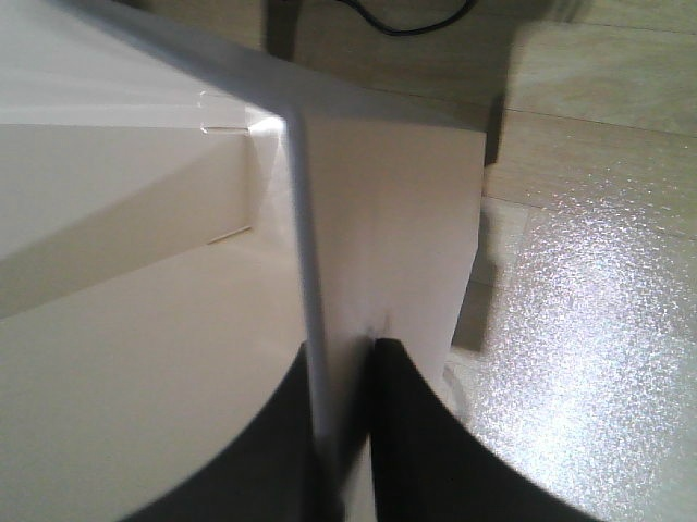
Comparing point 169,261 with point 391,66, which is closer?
point 169,261

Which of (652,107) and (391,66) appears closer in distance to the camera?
(652,107)

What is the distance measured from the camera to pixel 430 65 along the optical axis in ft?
2.588

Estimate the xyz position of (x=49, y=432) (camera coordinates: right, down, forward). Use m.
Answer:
(-0.150, 0.094, 0.268)

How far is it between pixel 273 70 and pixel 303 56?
30.26 inches

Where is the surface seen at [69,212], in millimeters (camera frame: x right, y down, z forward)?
(-201, -22, 383)

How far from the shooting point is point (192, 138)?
47.7 cm

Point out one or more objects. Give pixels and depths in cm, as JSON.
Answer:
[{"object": "thin wall", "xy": [317, 295], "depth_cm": 9.2}]

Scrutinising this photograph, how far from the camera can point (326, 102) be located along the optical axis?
0.341 feet

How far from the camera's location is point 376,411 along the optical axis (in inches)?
3.61

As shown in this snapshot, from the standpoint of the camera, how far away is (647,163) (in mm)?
698

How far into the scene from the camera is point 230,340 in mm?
399

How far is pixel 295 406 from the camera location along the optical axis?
86mm

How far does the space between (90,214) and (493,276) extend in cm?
54.2

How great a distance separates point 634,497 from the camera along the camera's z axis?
70.3cm

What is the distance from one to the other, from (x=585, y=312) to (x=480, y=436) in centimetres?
22.9

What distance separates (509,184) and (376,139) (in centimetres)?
66.8

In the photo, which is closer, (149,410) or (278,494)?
(278,494)
